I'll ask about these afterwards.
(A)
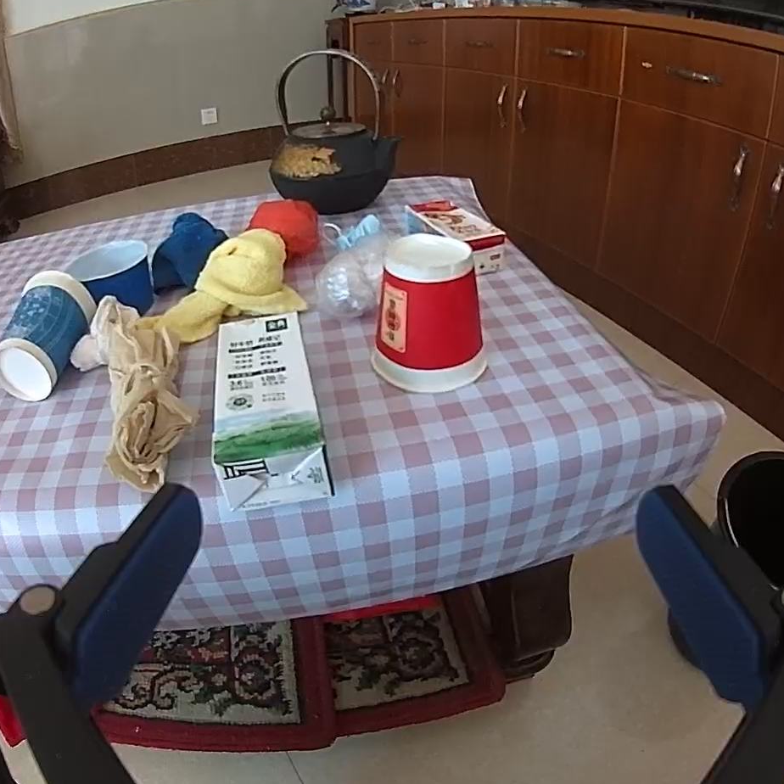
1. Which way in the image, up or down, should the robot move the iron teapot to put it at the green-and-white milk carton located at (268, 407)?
Down
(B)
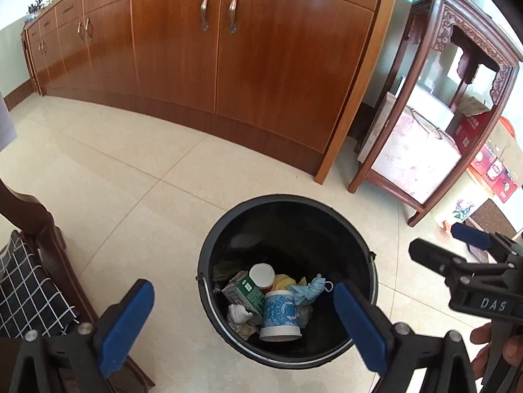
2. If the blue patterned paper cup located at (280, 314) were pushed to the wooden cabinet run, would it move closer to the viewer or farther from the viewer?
Farther
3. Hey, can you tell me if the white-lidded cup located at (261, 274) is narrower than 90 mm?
Yes
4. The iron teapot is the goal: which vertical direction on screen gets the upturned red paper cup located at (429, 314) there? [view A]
Up
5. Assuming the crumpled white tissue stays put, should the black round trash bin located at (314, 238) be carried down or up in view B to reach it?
Down
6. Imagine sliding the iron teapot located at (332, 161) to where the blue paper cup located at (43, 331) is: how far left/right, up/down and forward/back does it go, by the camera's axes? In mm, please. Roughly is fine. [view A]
171 mm to the left / 188 mm down / 238 mm back
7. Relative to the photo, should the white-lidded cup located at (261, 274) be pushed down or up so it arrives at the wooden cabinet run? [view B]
Up
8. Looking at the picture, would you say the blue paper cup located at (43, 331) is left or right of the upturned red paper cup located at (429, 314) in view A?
Left
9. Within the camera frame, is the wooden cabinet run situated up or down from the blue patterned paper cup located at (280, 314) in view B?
Up
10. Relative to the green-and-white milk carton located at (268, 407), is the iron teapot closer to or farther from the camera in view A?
Farther
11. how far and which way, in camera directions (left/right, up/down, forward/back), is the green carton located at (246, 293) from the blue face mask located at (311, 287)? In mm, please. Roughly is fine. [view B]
120 mm to the left / 7 mm down / 5 mm forward
